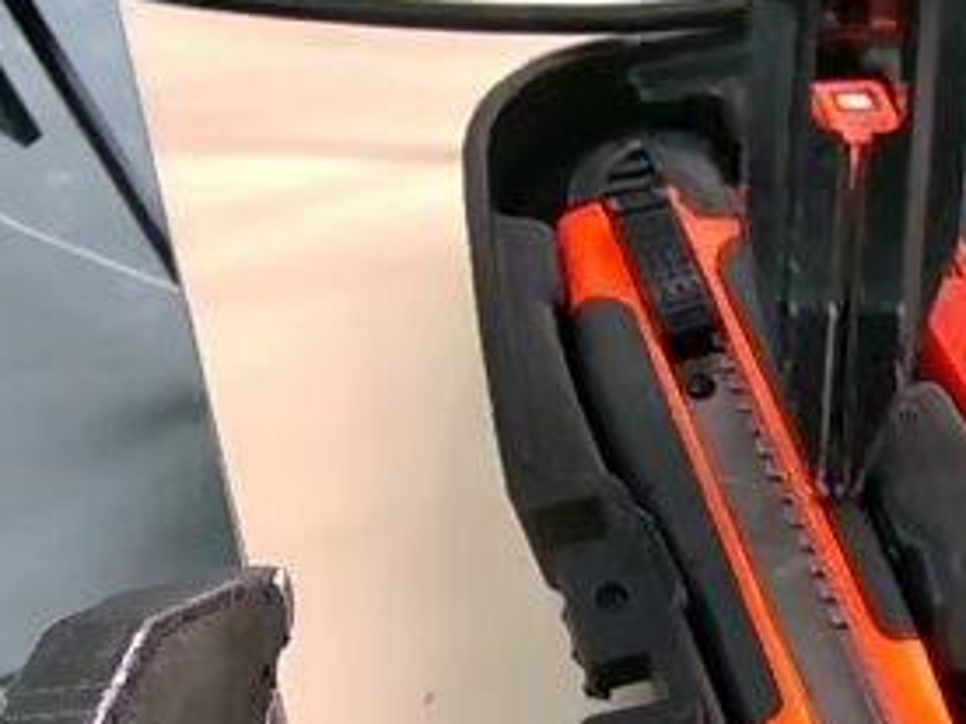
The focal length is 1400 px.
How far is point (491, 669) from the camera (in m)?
0.22
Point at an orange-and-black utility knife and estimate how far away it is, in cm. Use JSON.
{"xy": [831, 694], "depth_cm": 19.7}
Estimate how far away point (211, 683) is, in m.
0.09
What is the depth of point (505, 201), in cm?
25.4
